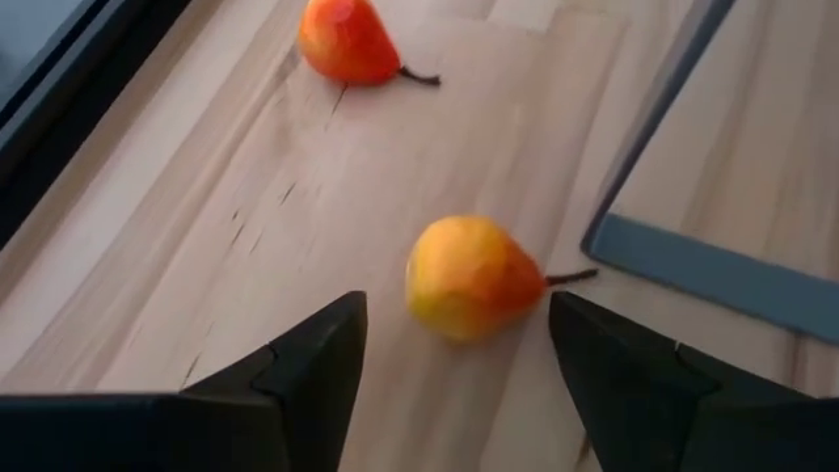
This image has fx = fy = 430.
Question: Distance and direction, both horizontal and vertical, from the gripper's aim to the small orange-yellow toy fruit at x=476, y=282?
Answer: 0.2cm right, then 1.3cm up.

Question: How far is the small orange-yellow toy fruit at x=476, y=282 from where the picture was taken?
A) 4.9cm
B) 9.7cm
C) 2.5cm
Answer: B)

